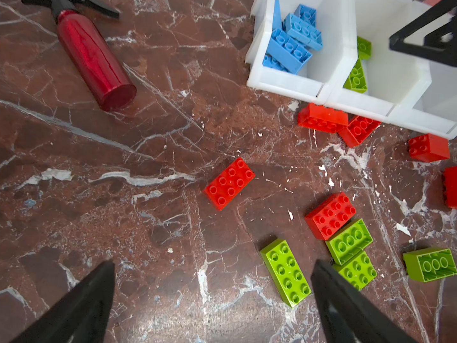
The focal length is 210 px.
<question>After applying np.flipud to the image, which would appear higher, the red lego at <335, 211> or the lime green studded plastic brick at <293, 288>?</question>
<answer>the lime green studded plastic brick</answer>
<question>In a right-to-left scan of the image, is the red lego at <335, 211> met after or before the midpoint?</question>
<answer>before</answer>
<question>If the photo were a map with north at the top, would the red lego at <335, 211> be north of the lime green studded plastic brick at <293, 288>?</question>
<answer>yes</answer>
